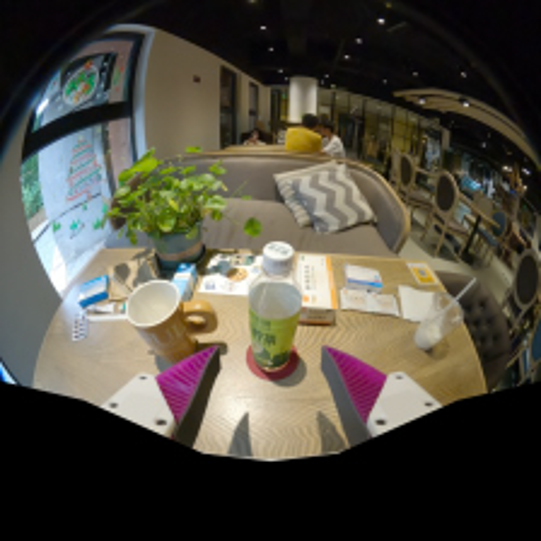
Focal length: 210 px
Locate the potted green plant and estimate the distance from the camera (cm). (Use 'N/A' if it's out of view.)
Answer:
<170, 204>, 36.8 cm
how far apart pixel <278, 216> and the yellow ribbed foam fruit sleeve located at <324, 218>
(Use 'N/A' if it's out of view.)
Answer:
N/A
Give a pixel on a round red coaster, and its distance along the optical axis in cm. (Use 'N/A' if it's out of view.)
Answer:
<276, 373>, 31.8 cm
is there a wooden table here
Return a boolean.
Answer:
True
